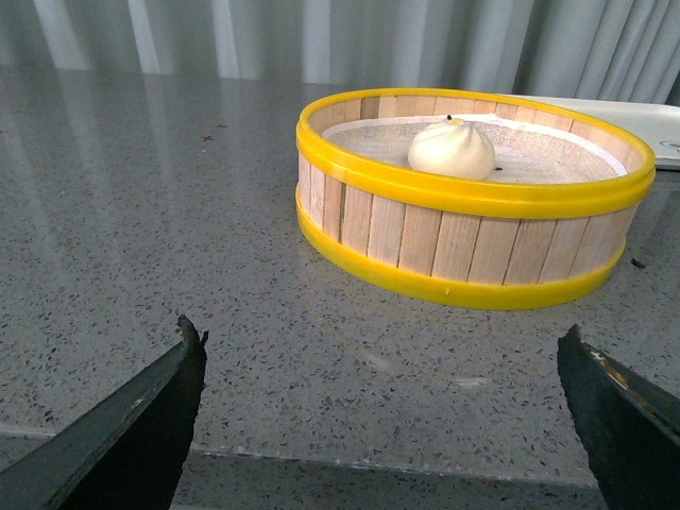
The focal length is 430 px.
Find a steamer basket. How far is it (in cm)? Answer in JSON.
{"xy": [442, 239], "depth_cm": 20.2}
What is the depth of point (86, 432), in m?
0.067
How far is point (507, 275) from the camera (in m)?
0.207
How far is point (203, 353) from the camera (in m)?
0.098
